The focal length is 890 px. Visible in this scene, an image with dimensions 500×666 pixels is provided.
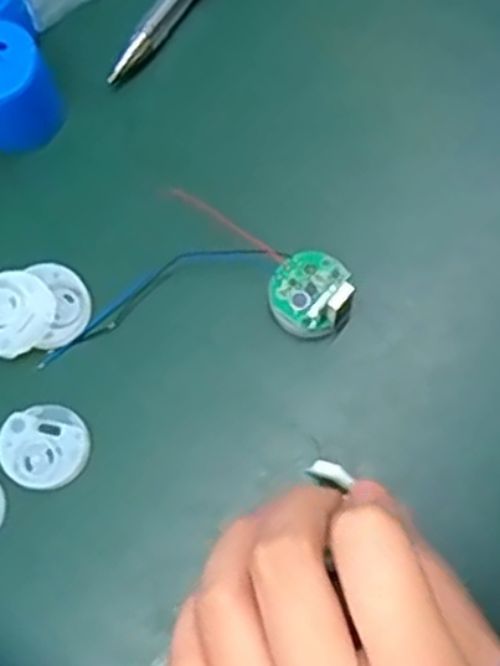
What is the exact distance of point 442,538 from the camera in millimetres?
254

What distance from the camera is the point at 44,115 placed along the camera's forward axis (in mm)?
298

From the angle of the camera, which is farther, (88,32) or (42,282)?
(88,32)

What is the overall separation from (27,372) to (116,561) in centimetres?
6.5

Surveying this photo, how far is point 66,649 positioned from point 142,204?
13.9 centimetres

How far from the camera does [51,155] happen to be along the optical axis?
302mm

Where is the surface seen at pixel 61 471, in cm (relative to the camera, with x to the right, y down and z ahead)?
(-5.7, 4.2, 26.9)

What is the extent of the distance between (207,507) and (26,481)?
0.055m

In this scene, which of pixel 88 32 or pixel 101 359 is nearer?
pixel 101 359

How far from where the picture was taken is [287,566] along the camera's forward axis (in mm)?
198

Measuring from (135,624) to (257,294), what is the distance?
0.105 m

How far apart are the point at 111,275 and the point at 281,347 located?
60 mm

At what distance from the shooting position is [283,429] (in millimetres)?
266

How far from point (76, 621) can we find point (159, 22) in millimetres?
195

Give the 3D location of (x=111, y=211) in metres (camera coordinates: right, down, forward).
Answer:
(-0.044, -0.038, 0.293)

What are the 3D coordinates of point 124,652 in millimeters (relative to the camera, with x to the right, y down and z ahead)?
(-36, 93, 252)

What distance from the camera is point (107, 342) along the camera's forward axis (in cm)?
28.0

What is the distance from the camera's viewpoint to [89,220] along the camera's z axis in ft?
0.963

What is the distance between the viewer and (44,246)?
29.2cm

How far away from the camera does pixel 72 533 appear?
26.5 cm
